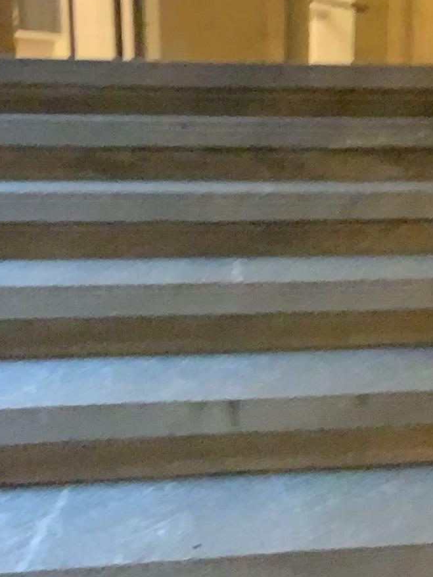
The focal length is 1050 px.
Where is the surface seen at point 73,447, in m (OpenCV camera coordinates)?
(-0.25, 0.28, 1.85)

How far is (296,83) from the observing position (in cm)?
292

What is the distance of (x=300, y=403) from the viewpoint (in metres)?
1.86

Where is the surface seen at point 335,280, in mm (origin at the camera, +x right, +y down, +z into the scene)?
(242, -17, 2137)

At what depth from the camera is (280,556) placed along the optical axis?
153 cm

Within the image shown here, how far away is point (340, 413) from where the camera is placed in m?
1.86

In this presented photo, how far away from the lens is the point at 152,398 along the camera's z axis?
186 centimetres

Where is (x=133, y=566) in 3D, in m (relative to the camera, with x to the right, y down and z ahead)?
(-0.12, 0.40, 1.52)

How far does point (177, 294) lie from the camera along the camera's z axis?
2127 mm

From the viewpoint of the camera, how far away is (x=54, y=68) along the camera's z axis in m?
2.89

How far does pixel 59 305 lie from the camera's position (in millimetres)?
2118

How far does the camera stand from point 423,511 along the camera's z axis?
1.63m
